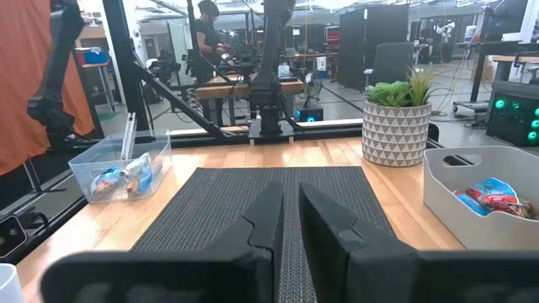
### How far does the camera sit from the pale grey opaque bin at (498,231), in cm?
about 27.7 cm

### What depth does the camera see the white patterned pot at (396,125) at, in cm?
about 53.0 cm

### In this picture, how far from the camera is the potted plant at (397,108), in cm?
about 51.8 cm

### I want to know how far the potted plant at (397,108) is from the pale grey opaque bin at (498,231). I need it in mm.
about 291 mm

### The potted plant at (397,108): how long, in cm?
about 17.2 cm

